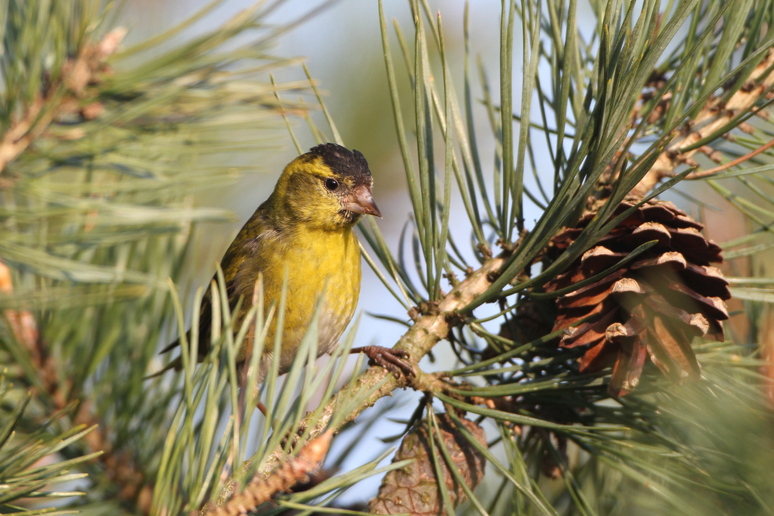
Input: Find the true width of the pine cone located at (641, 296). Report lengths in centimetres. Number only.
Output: 5
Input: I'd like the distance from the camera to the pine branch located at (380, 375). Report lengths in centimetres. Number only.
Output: 29
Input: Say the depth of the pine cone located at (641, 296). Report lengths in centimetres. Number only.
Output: 26
